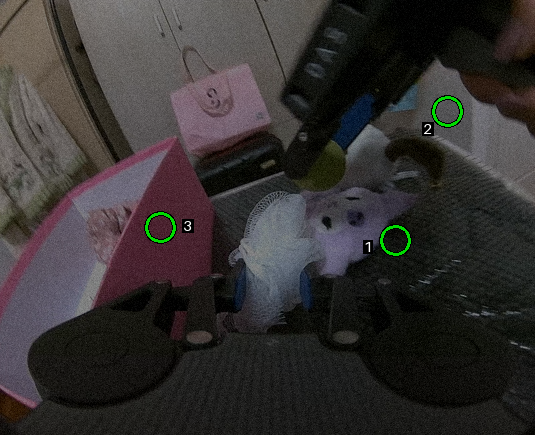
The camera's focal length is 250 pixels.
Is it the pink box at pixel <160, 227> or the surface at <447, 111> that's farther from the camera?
the surface at <447, 111>
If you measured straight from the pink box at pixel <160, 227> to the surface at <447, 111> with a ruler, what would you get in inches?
approximately 31.7 in
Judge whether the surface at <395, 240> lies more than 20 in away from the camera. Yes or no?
no
